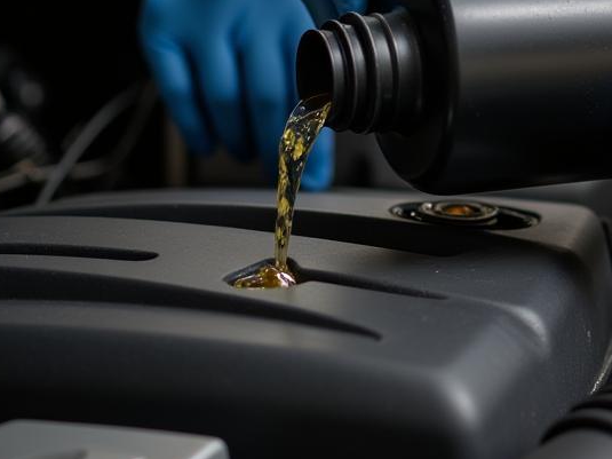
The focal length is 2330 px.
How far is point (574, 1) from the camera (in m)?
0.896
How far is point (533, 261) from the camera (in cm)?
89.4
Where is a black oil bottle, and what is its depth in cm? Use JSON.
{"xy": [526, 50], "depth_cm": 88.0}
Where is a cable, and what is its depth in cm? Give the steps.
Pixel: (86, 141)
Endpoints: (34, 204), (137, 81)
Span in the image = √((137 − 34)² + (204 − 81)²) = 160 px
Physical span ≈ 8.0 cm
Depth = focal length × physical span / span in the image = 2330 × 8.0 / 160 = 116.5 cm
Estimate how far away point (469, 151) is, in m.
0.883
